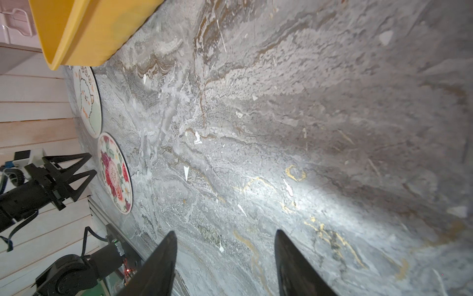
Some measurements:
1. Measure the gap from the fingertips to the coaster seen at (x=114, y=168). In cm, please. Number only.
37.7
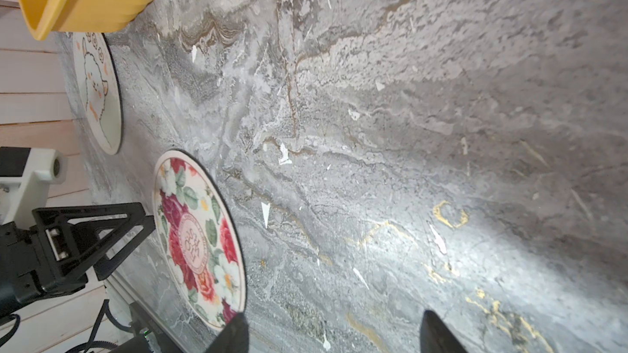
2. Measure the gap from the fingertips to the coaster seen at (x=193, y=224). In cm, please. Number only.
25.0
